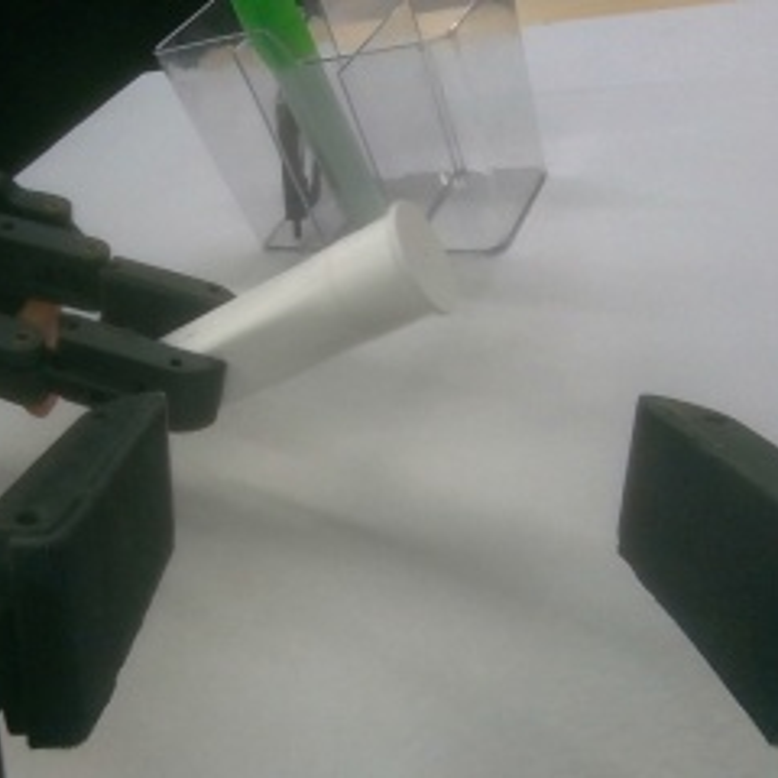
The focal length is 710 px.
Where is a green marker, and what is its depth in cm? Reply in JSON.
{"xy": [354, 179], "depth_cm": 27.9}
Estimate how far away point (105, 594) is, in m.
0.073
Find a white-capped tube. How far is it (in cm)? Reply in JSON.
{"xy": [374, 283], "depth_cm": 14.9}
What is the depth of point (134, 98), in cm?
58.8
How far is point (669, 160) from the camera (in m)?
0.276
